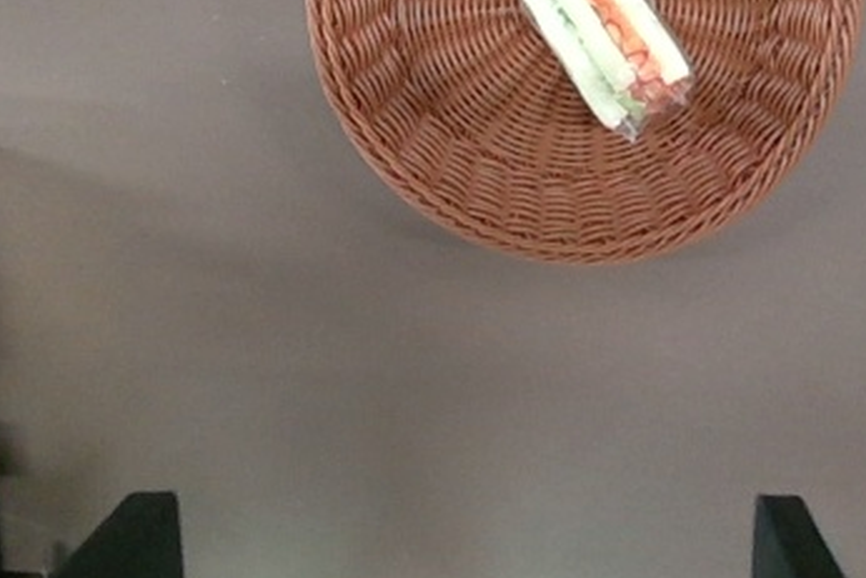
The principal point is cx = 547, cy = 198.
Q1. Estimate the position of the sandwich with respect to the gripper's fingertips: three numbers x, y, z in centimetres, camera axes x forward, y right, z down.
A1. (31.0, 3.4, -14.8)

